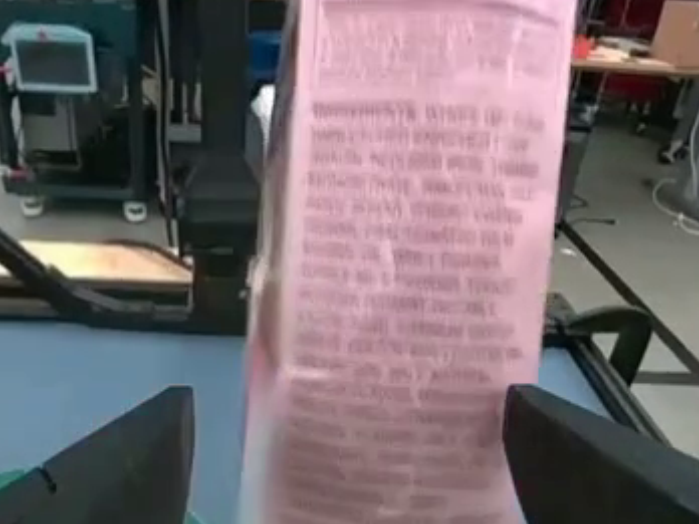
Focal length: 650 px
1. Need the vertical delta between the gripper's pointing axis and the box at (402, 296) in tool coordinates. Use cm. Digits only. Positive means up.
1.6
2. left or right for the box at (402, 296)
right
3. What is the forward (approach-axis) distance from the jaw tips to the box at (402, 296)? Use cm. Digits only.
1.2
